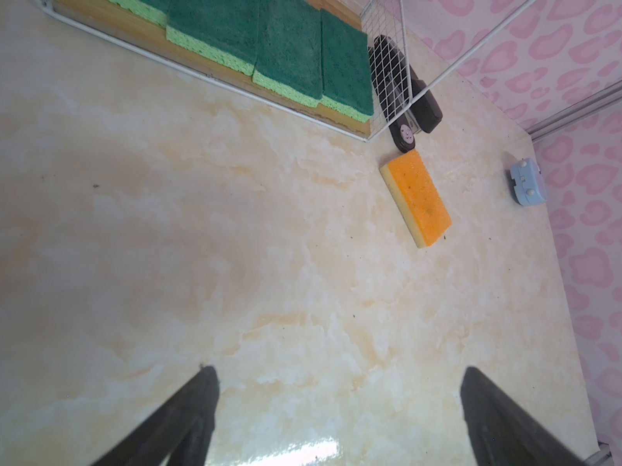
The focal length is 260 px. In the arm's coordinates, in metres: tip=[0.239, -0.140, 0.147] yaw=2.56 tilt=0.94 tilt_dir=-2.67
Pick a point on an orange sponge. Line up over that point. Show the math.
Orange sponge: pixel (405, 173)
Where the gripper would land: (233, 353)
Gap right in the image ≈ 0.191 m
Gap up in the image ≈ 0.196 m
Image right, in the arm's axes = (cos(yaw), sin(yaw)) = (cos(2.56), sin(2.56)) = (-0.836, 0.549)
Image up, in the arm's axes = (-sin(yaw), cos(yaw)) = (-0.549, -0.836)
Move = gap right * image right + gap up * image up = 0.191 * (-0.836, 0.549) + 0.196 * (-0.549, -0.836) = (-0.267, -0.059) m
Target = tip + move = (0.239, -0.140) + (-0.267, -0.059) = (-0.028, -0.199) m
Length of the move = sqrt((-0.267)^2 + (-0.059)^2) = 0.273 m
Lined up before the move (within 0.02 m)? 0.273 >= 0.02, so no
